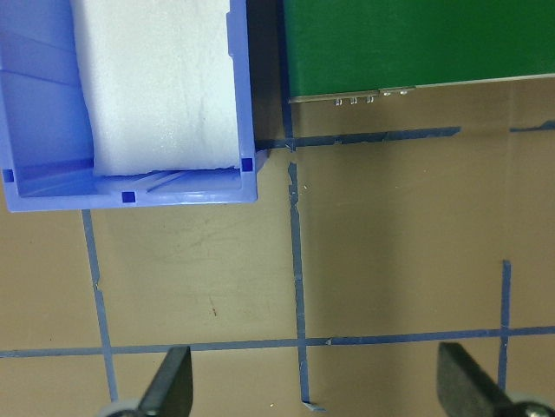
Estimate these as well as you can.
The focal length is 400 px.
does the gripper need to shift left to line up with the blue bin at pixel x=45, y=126 yes
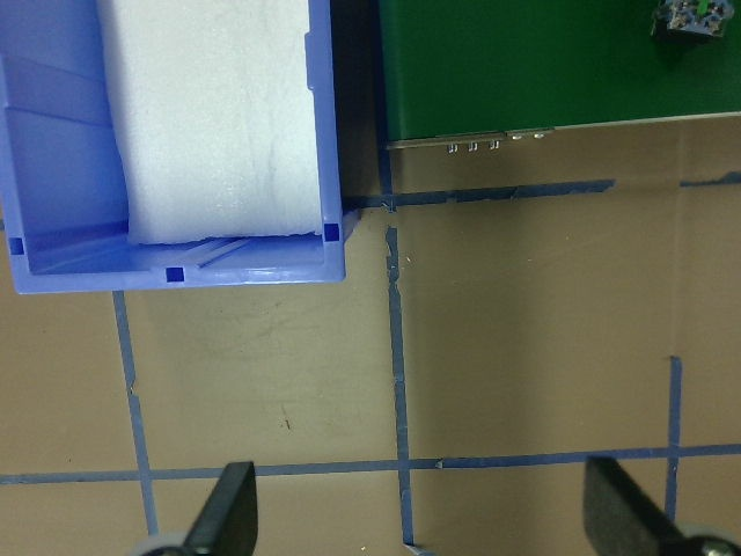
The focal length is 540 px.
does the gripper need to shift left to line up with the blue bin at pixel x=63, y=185 yes
